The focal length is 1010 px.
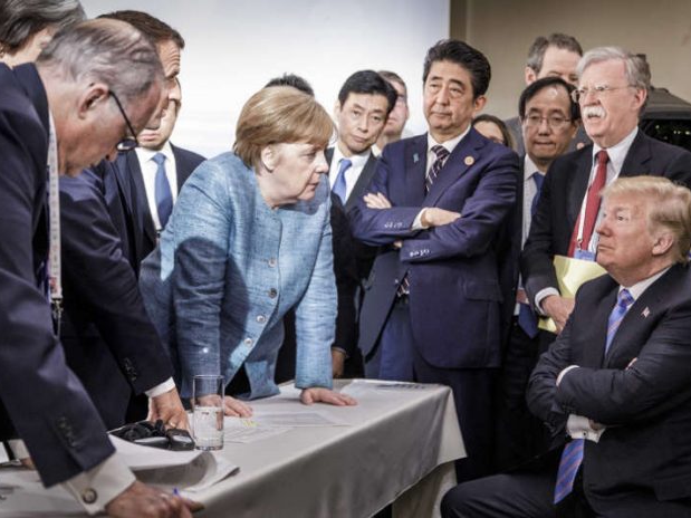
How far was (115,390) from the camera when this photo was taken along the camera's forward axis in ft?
6.68

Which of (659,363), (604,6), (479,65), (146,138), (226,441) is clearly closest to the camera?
(226,441)

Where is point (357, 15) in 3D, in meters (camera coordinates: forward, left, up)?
(4.40, -0.05, 1.06)

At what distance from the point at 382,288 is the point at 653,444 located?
47.4 inches

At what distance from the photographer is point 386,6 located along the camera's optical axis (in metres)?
4.61

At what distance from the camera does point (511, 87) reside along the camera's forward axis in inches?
279

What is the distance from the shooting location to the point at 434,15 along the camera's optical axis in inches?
198

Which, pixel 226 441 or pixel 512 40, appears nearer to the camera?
pixel 226 441

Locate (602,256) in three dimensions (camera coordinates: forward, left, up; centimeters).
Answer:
(261, -66, 1)

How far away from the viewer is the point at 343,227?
346 centimetres

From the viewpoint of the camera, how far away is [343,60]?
434 centimetres

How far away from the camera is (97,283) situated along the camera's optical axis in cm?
190

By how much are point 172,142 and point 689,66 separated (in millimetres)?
4253

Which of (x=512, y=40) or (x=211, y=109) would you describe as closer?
(x=211, y=109)

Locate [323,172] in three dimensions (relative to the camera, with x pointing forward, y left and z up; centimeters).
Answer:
(247, 5, 21)

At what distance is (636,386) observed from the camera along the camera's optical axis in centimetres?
236

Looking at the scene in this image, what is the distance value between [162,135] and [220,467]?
1622 millimetres

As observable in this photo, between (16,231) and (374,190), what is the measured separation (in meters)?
2.29

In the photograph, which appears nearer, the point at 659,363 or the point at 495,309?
the point at 659,363

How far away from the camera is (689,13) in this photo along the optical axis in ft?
21.4

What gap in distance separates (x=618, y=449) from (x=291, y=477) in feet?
3.05

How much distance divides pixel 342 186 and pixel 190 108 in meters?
0.71

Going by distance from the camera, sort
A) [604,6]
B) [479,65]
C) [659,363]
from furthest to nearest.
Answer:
[604,6], [479,65], [659,363]
